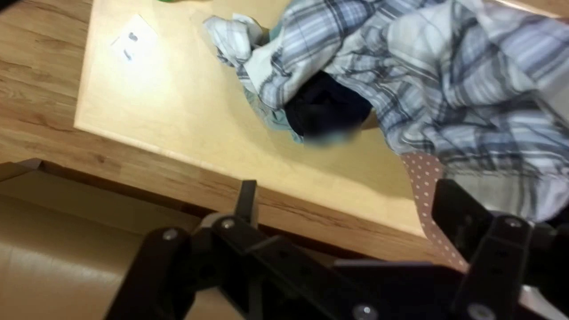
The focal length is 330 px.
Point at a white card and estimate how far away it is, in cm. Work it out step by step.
Pixel: (133, 45)
Edges: (120, 58), (149, 25)
Apparent size = sqrt((149 - 120)^2 + (58 - 25)^2) = 44 px
True size: about 8.8 cm
Depth = focal length * true size / apparent size = 330 * 8.8 / 44 = 66.0 cm
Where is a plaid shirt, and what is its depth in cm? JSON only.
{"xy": [455, 63], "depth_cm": 31.6}
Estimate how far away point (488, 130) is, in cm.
29.4
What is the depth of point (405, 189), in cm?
69.0
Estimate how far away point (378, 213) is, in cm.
70.6
